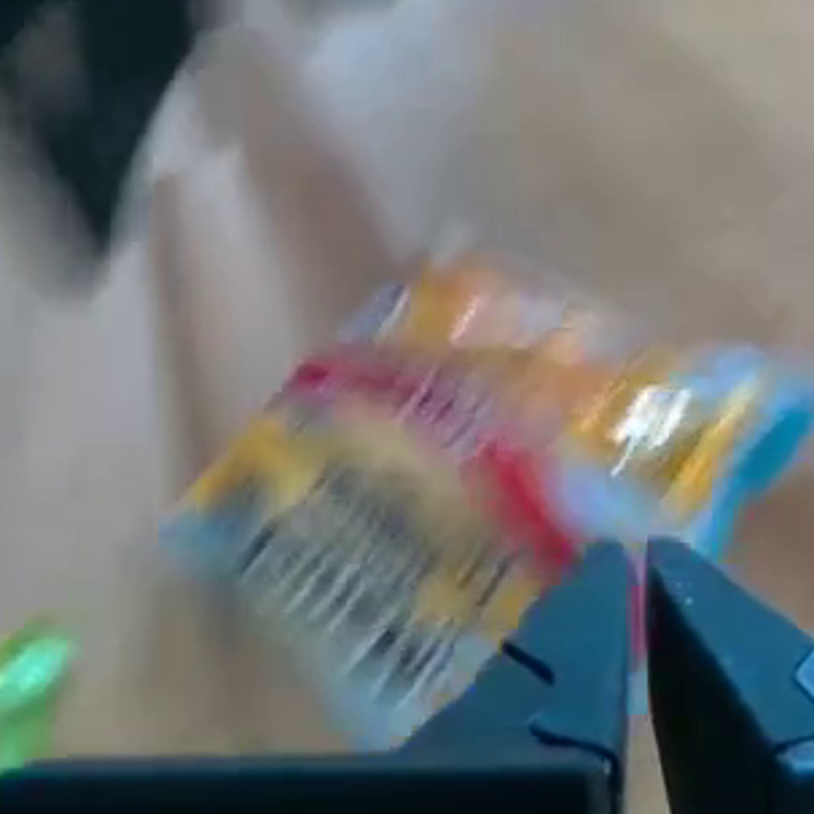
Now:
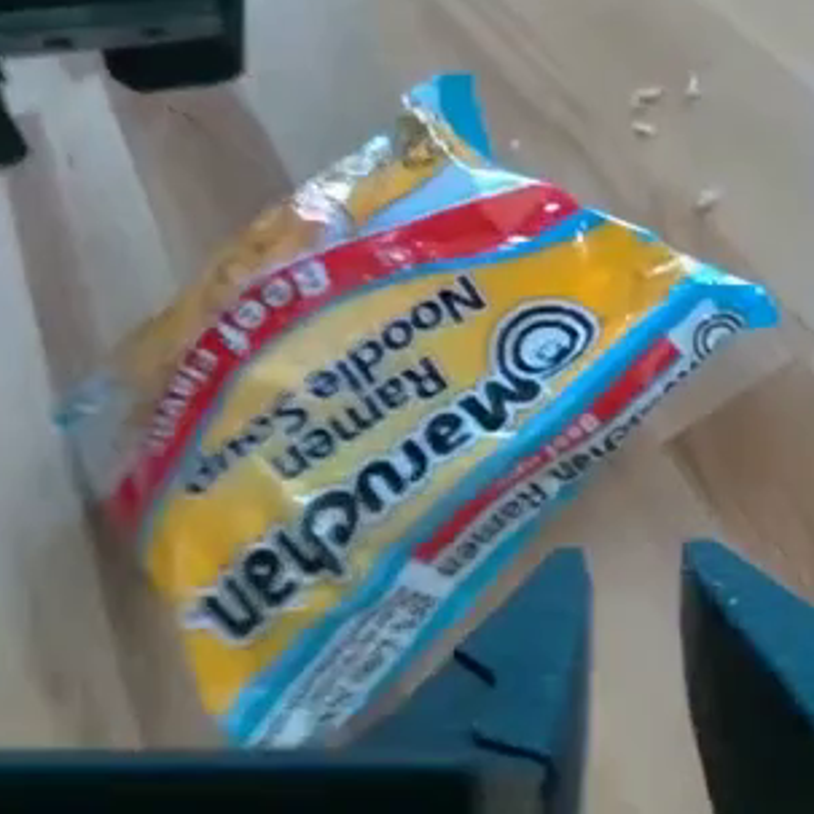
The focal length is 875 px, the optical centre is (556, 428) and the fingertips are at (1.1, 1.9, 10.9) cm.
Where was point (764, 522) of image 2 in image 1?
[807, 600]
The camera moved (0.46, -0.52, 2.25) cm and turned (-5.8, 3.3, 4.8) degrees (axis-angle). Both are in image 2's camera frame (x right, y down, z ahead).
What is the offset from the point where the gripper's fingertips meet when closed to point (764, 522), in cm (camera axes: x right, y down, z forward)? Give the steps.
In image 1: (807, 600)
Lens distortion: small
With the camera's turn undone = (807, 600) rotated by (5.8, -3.3, -4.8) degrees = (760, 489)
Shift in y = 489 − 522 = -33 px
Pixels from centre = 489 − 428 = 61 px
Depth = (focal length × move down − pixels from centre × move ahead) / shift = (875 × (-0.52) − 61 × 2.25) / (-33) = (-455 − 137.25) / (-33) = -592.25 / (-33) = 17.9 cm
Right of the camera = (x − centre x) × depth / focal length = (764 − 556) × 17.9 / 875 = 4.3 cm
Down from the camera = (y − centre y) × depth / focal length = (522 − 428) × 17.9 / 875 = 1.9 cm
From the fingertips = (right, down, depth) − fingertips = (4.3, 1.9, 17.9) − (1.1, 1.9, 10.9) = (3.2, 0.0, 7.0) cm
Is that point where the fingertips would close? no
